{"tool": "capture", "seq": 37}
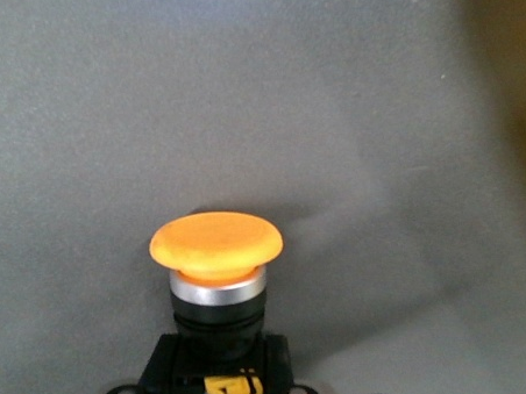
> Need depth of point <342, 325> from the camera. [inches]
6.6 inches
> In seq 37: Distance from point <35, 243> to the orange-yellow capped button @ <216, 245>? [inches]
2.6 inches
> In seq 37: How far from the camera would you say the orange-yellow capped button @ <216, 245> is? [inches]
5.0 inches
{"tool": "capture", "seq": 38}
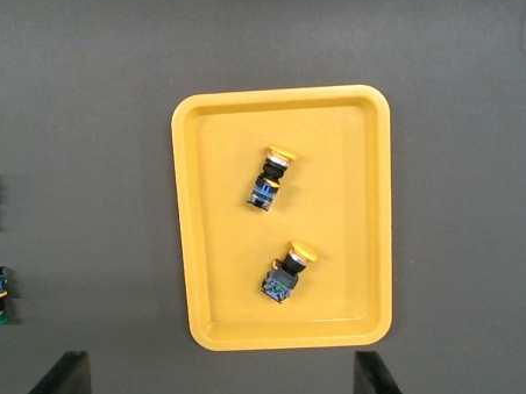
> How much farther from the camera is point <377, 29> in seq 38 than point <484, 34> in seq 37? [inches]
16.6 inches
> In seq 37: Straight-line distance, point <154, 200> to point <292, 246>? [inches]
2.0 inches
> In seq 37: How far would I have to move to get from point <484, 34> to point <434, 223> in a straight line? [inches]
2.5 inches
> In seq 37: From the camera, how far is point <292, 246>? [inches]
6.2 inches
